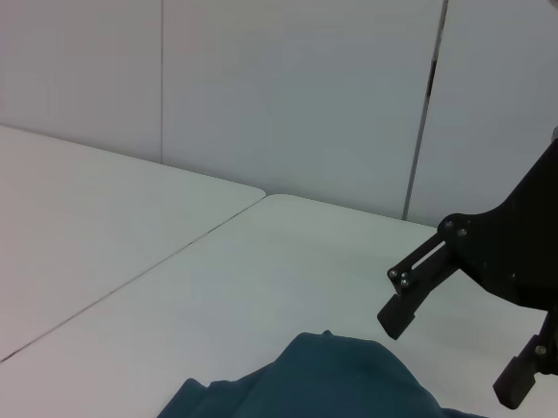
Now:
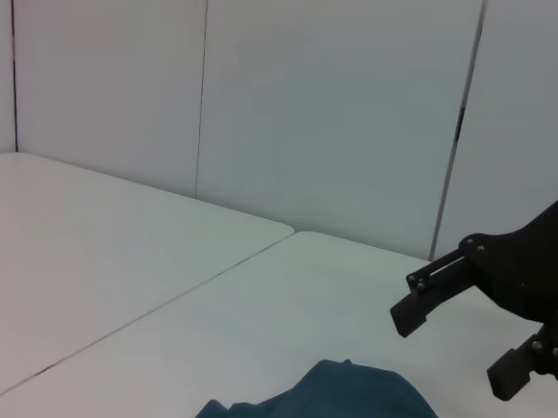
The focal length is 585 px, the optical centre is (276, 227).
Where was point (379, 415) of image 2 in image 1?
[361, 386]
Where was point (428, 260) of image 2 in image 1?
[402, 221]
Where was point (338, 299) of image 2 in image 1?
[313, 265]
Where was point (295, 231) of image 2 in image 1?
[266, 194]
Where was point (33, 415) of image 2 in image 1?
[1, 408]
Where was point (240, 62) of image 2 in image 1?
[200, 18]
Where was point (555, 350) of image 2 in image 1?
moved
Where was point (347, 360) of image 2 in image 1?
[327, 331]
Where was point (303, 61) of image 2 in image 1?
[268, 15]
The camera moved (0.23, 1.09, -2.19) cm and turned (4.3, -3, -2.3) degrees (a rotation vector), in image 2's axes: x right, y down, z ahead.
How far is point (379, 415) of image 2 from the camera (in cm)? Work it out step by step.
Same point in image 1: (361, 386)
Lens distortion: small
With the camera's turn undone = (361, 386) rotated by (-4.3, 3, 2.3) degrees = (387, 440)
Parallax in y = 440 - 415 = 25 px
Pixels from centre = 440 - 227 = 213 px
Depth = (focal length * move down - pixels from centre * move ahead) / parallax = (585 * 1.09 - 213 * (-2.19)) / 25 = (637.65 - (-466.47)) / 25 = 1104.12 / 25 = 44.2 cm
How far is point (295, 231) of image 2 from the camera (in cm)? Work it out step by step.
Same point in image 1: (266, 194)
Lens distortion: small
With the camera's turn undone = (266, 194) rotated by (-4.3, 3, 2.3) degrees = (297, 238)
Parallax in y = 238 - 231 = 7 px, too small to triangulate
Depth ≈ 88.5 cm
